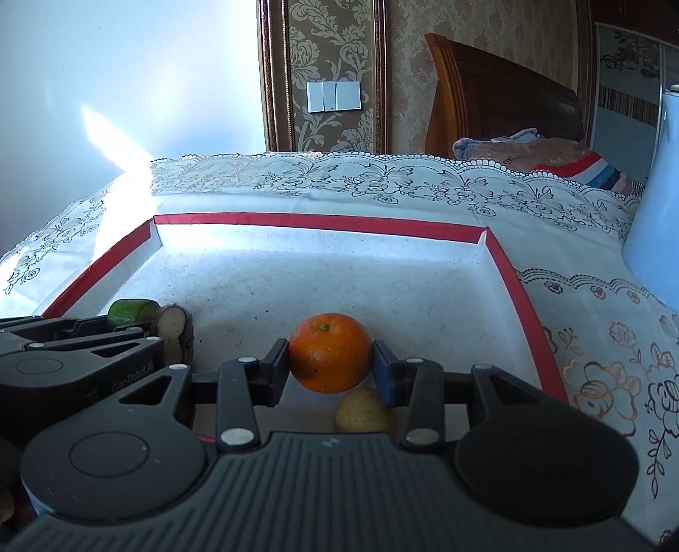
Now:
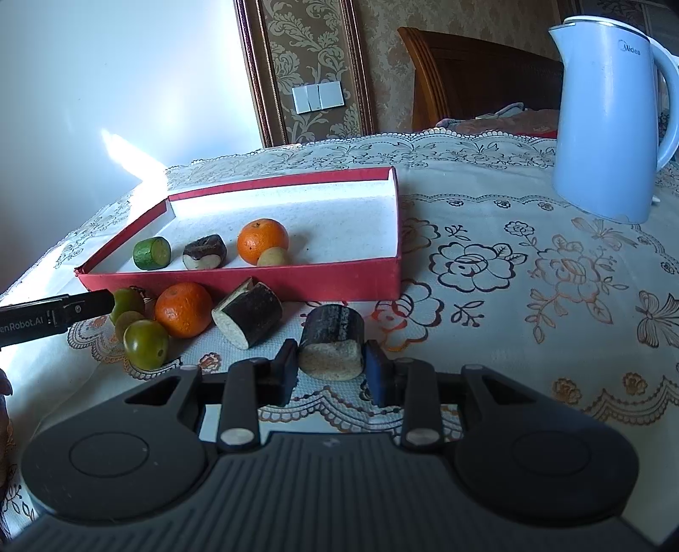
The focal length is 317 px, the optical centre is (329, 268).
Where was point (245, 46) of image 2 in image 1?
[261, 27]
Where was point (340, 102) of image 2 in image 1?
[357, 105]
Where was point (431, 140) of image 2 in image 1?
[480, 173]
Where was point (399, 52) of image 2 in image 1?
[423, 58]
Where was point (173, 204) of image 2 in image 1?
[160, 228]
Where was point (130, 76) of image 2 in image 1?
[123, 47]
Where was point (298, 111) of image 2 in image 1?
[310, 109]
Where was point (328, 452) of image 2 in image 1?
on the gripper
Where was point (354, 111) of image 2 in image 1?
[370, 117]
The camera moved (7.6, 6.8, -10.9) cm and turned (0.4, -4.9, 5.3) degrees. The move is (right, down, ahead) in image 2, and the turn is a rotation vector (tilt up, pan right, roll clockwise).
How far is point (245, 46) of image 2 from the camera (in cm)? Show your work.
Same point in image 1: (261, 27)
Lens distortion: too large to triangulate
Depth by eye: about 73.7 cm
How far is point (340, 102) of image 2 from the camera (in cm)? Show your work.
Same point in image 1: (357, 105)
Lens distortion: too large to triangulate
Depth by eye: about 96.4 cm
